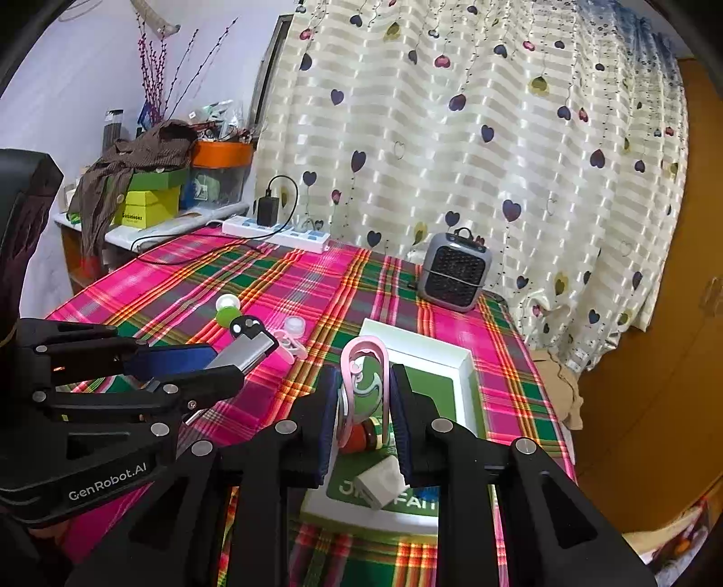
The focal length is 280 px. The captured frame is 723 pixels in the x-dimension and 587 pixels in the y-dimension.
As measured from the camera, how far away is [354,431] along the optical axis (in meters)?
0.212

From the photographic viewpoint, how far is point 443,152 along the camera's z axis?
2.195 feet

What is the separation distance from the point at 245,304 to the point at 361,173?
514mm

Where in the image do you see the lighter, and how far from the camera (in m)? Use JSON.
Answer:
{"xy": [246, 352], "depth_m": 0.149}

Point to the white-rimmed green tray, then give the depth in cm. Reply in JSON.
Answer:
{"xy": [466, 389], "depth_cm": 30.9}

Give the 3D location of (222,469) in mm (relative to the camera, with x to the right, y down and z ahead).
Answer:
(-39, 48, 62)

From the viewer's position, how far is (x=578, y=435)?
59.8 centimetres

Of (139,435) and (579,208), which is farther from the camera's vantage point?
(579,208)

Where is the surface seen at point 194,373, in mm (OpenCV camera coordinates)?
(-78, 33, 112)

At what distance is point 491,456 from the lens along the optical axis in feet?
0.217

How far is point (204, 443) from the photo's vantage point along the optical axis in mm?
66

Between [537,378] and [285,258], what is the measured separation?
1.676 feet

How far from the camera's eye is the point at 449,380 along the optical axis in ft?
1.090

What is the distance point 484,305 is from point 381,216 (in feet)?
1.236

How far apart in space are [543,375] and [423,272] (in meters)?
0.463

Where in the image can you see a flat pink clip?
(366, 384)

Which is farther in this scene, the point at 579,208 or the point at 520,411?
the point at 579,208

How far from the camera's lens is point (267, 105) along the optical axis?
0.666 meters

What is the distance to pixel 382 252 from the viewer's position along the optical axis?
2.669 feet
